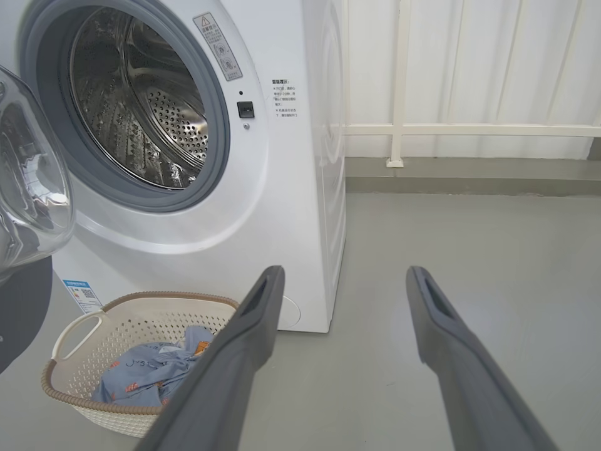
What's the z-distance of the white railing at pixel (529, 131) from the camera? 1054 millimetres
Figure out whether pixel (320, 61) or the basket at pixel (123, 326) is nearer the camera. pixel (320, 61)
